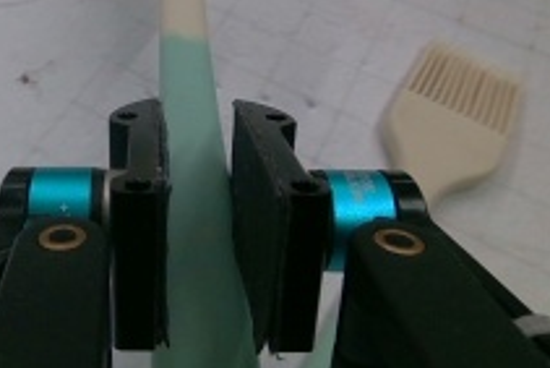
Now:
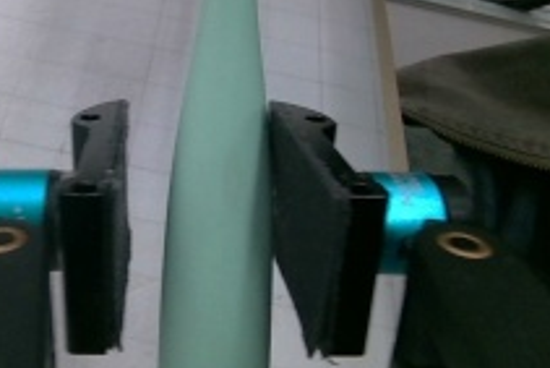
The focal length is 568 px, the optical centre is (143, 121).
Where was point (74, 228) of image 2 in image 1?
on the gripper
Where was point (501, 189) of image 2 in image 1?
out of view
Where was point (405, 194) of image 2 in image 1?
on the gripper
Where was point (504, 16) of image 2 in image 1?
out of view
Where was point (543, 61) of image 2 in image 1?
out of view
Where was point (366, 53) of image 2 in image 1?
out of view
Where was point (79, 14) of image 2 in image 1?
out of view
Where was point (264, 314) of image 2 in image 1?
on the gripper
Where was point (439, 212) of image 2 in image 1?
on the gripper
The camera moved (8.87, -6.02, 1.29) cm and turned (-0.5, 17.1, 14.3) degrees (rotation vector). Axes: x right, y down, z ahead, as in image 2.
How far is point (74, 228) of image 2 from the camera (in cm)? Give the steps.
In image 1: it moves with the camera, so can't triangulate
Depth ≈ 6.7 cm
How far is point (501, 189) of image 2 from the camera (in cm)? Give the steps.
In image 1: out of view, so can't triangulate
Depth ≈ 32.0 cm
